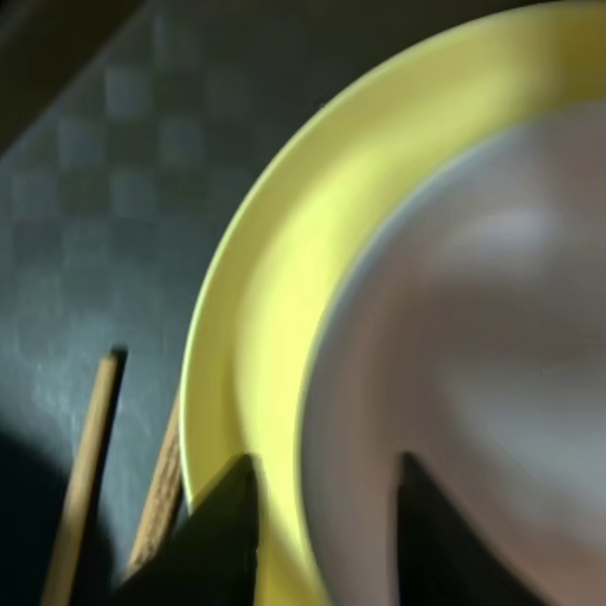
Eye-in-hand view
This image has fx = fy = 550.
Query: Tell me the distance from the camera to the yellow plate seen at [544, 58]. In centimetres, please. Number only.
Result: 11.5
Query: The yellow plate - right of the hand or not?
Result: yes
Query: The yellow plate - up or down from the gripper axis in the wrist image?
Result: up
